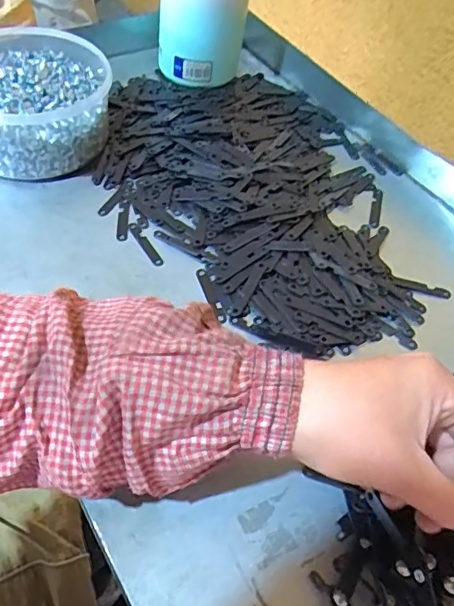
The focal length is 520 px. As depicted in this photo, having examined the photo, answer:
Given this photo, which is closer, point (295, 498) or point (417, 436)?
point (417, 436)

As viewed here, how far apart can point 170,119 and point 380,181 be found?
0.701ft

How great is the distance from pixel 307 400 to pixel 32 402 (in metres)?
0.134

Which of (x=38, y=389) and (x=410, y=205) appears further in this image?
(x=410, y=205)

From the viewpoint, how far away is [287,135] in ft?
1.737

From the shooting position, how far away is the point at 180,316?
26.2cm

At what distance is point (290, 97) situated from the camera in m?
0.582

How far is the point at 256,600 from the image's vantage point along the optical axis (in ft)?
0.900

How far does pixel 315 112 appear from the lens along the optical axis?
577 mm

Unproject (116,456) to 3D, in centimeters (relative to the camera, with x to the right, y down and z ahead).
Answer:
(-5.5, 7.6, 25.5)

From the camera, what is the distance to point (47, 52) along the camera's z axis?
490mm

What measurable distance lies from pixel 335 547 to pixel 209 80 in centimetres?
47.6

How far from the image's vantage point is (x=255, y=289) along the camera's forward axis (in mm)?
396

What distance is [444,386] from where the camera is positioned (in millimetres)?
257

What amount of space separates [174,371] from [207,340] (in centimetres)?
2.2

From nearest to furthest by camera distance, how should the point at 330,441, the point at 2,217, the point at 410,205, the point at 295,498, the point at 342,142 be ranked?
the point at 330,441, the point at 295,498, the point at 2,217, the point at 410,205, the point at 342,142

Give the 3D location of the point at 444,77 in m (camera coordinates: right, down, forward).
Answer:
(0.522, -0.544, 1.307)

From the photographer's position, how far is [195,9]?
52.5 cm

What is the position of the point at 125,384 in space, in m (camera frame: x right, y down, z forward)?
(-0.046, 0.037, 0.230)

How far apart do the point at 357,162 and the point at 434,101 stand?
988 mm

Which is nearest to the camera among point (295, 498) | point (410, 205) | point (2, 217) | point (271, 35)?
point (295, 498)

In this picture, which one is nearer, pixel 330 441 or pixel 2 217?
pixel 330 441

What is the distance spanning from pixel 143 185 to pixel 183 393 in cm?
28.0
